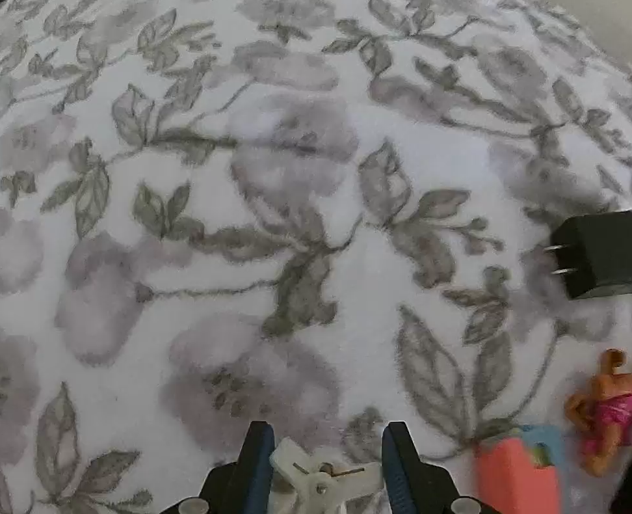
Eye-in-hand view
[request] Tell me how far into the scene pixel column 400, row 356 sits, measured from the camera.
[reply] About 160 mm
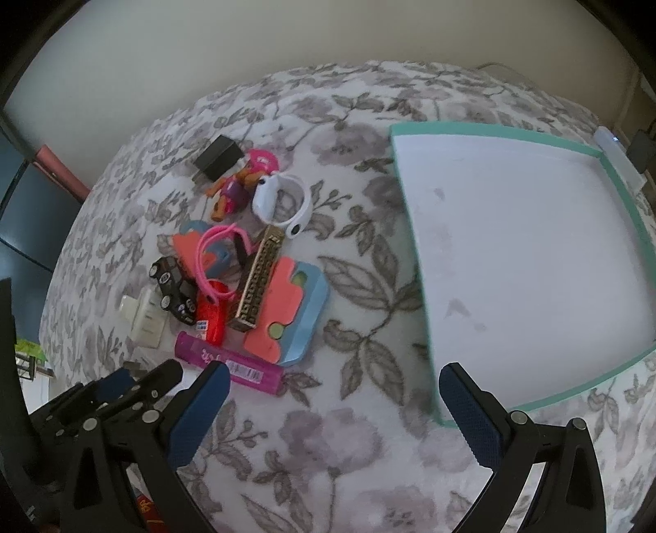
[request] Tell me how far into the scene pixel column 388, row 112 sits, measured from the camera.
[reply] About 237 mm
